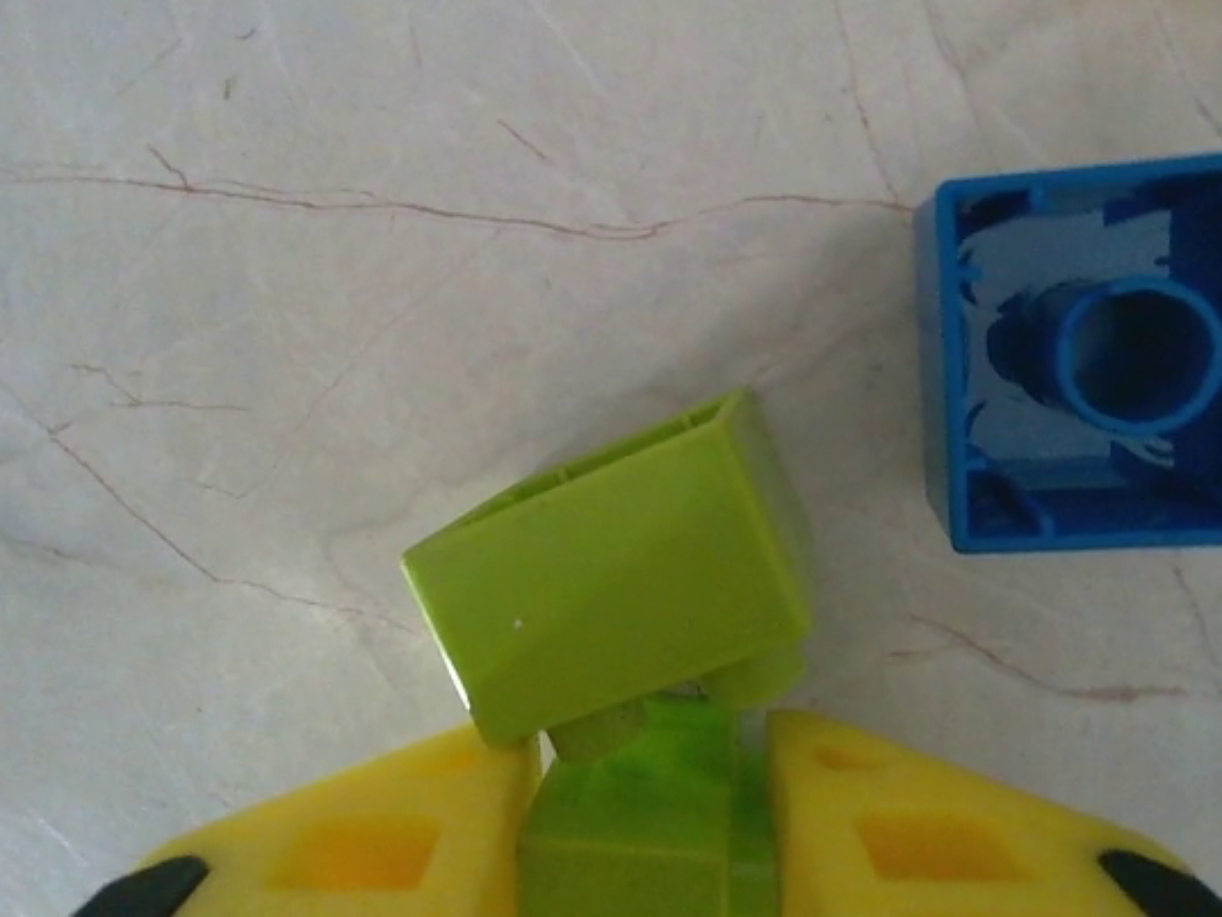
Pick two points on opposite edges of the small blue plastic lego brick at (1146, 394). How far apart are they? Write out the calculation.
Real span ≈ 3.1 cm
Endpoints: (1139, 163), (1152, 543)
Span in the image = √((1152 - 1139)² + (543 - 163)²) = 380 px
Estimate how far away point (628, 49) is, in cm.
10.0
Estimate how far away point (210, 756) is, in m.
0.123
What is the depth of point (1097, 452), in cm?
9.5
